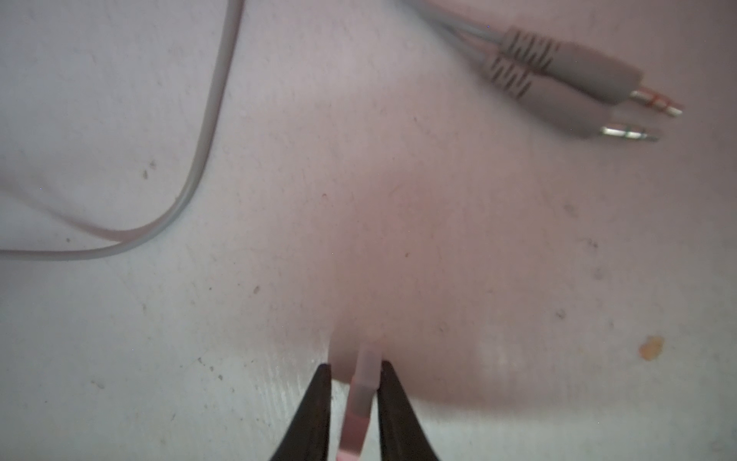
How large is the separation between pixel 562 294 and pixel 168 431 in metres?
0.174

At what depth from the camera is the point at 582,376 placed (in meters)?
0.083

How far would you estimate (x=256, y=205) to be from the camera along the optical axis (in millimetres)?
97

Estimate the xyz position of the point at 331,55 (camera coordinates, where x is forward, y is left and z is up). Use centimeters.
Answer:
(8.4, 0.7, 5.3)

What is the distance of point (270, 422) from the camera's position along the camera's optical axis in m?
0.110

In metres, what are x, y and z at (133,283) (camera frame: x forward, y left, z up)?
(0.114, 0.097, -0.023)

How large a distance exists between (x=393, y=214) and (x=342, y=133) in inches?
1.21

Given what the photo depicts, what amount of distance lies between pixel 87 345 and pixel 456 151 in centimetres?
18.4

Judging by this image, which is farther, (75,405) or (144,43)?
(75,405)

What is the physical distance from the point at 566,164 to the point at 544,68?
26 millimetres

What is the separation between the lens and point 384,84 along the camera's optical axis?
82 millimetres

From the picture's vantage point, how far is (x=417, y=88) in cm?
8.1

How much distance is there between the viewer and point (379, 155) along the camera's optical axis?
0.282ft

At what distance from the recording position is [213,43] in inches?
3.61

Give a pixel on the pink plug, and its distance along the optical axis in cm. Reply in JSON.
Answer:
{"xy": [365, 383], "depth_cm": 8.2}

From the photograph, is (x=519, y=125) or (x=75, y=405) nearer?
(x=519, y=125)

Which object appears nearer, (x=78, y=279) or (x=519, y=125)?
(x=519, y=125)

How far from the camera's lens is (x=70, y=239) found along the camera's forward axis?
0.385 ft
